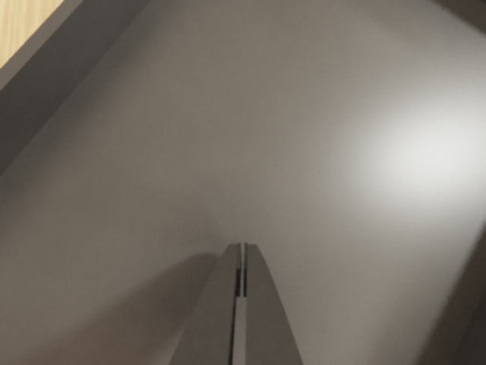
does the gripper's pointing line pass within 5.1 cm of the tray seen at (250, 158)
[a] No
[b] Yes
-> b
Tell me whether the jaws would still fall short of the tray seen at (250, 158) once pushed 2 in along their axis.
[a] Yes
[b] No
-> b
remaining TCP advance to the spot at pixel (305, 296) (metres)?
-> 0.006 m
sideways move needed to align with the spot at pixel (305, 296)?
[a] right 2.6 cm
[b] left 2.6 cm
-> a
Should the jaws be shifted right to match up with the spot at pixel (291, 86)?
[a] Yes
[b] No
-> a
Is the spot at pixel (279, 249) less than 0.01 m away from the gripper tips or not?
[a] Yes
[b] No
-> b
